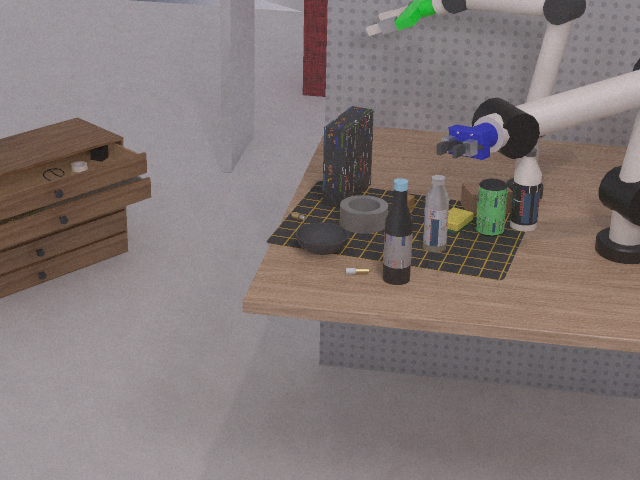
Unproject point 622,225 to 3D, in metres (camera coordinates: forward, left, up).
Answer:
(3.028, -0.678, 0.032)

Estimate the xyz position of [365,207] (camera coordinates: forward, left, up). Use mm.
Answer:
(3227, -109, 78)

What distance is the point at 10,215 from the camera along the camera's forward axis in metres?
4.24

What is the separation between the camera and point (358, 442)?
377.8 centimetres

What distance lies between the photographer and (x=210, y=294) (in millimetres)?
4562

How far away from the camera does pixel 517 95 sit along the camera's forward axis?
3689 mm

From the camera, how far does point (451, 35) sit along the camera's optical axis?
3650 mm

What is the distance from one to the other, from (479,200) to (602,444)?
1.03m

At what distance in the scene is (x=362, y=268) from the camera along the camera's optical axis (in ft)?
9.70

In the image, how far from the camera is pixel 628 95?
9.509 feet

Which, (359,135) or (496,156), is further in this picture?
(496,156)

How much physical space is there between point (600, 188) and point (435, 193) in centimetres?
37.7

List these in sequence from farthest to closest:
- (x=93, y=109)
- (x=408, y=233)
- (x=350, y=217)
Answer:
(x=93, y=109) → (x=350, y=217) → (x=408, y=233)

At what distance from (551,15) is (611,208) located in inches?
18.40

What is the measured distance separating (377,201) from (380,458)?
2.811 feet

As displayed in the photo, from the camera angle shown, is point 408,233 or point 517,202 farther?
point 517,202

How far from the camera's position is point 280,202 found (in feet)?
17.30
